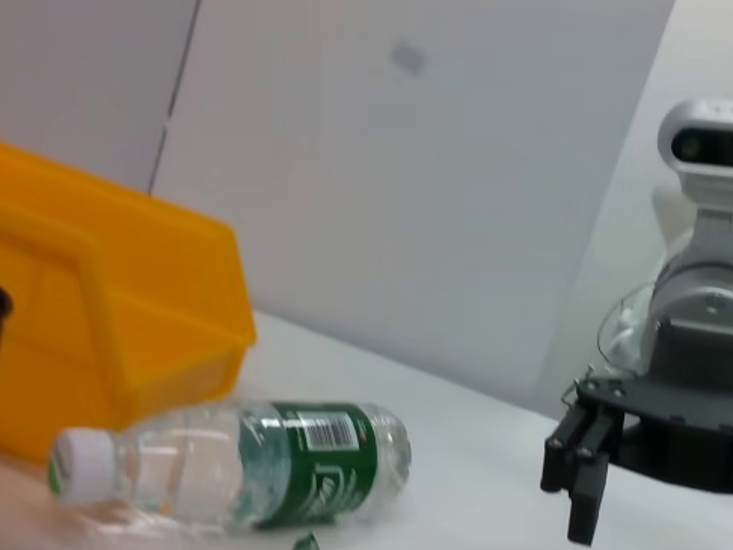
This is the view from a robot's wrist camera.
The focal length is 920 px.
Operator: Please tell me the depth of the yellow bin as seen from the camera. [cm]
Robot: Around 41.1 cm.
Operator: narrower than 3 cm, the bottle?
Robot: No.
Operator: From this vantage point, how far off is the bottle? [cm]
Robot: Around 41.6 cm.
